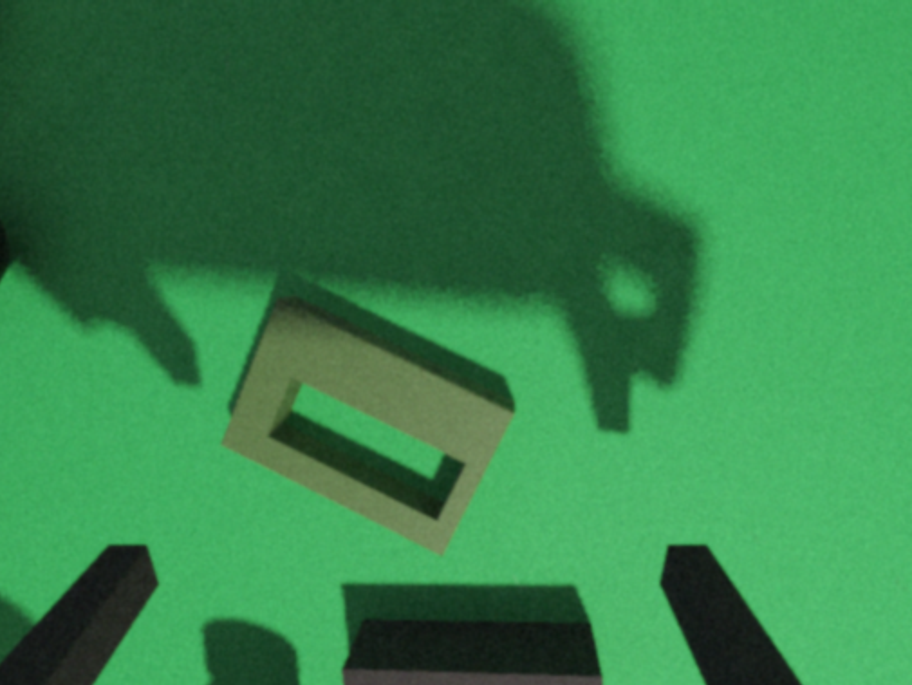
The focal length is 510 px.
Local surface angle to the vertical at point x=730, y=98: 90 deg
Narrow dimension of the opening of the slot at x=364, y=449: 0.019 m
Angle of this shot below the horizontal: 80 deg
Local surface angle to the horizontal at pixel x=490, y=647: 90 deg
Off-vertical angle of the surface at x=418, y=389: 90 deg
